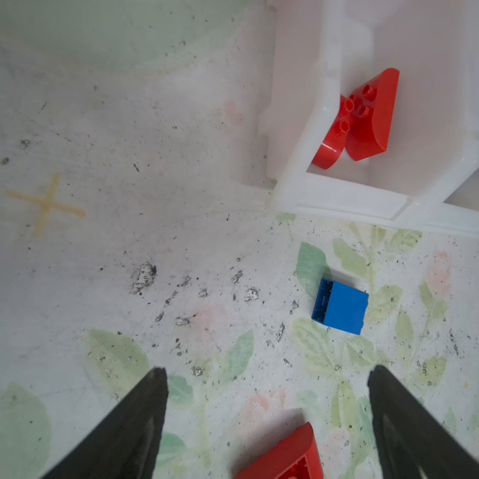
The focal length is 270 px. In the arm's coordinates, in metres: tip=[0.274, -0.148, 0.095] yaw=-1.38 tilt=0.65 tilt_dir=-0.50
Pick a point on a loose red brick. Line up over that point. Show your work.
Loose red brick: pixel (285, 453)
Going straight down, the gripper lands at: (214, 319)
Offset right in the image ≈ 0.044 m
Offset up in the image ≈ -0.086 m
Image right, in the arm's axes = (cos(yaw), sin(yaw)) = (cos(-1.38), sin(-1.38)) = (0.190, -0.982)
Image up, in the arm's axes = (-sin(yaw), cos(yaw)) = (0.982, 0.190)
Move = offset right * image right + offset up * image up = 0.044 * (0.190, -0.982) + (-0.086) * (0.982, 0.190) = (-0.076, -0.060) m
Goal = tip + move = (0.274, -0.148) + (-0.076, -0.060) = (0.198, -0.208) m
Distance to move = sqrt((-0.076)^2 + (-0.060)^2) = 0.097 m
Lined up before moving (within 0.02 m)? 0.097 >= 0.02, so no
